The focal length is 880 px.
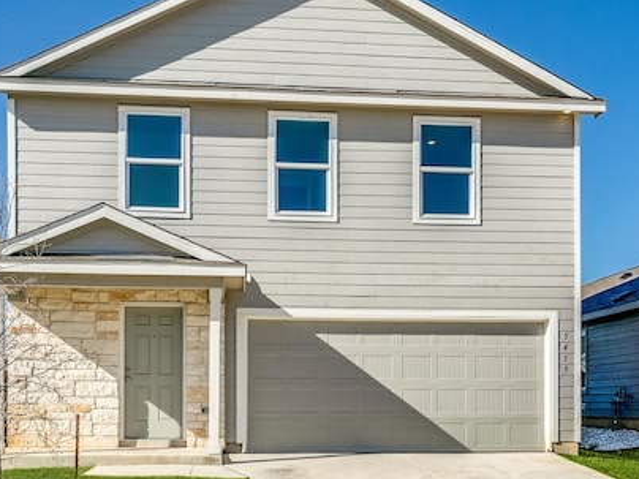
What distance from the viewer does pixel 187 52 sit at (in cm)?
1295

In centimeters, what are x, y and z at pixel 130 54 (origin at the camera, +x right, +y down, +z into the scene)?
(-275, -269, 1284)

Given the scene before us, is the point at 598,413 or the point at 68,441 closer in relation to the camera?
the point at 68,441

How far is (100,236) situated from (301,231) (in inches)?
116

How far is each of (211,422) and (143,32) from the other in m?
5.73

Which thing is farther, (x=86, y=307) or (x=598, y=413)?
(x=598, y=413)

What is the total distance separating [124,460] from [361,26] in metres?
7.13

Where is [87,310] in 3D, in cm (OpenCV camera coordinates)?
(-315, 97, 1197)

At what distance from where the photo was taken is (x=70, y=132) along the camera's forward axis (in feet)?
41.2

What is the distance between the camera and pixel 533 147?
13.4 metres

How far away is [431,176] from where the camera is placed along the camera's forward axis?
13.3 metres

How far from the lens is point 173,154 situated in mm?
12768

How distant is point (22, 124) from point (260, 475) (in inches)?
234

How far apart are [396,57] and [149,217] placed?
4.40 meters

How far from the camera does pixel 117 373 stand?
11934 millimetres

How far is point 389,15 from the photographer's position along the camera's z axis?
13409 mm

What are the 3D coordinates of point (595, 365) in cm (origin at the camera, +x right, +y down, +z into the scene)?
(605, 278, 1947)

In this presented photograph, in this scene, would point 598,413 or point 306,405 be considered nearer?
point 306,405

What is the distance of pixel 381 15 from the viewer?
527 inches

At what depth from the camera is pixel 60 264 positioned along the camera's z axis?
1089 cm

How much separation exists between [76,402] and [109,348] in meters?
0.83
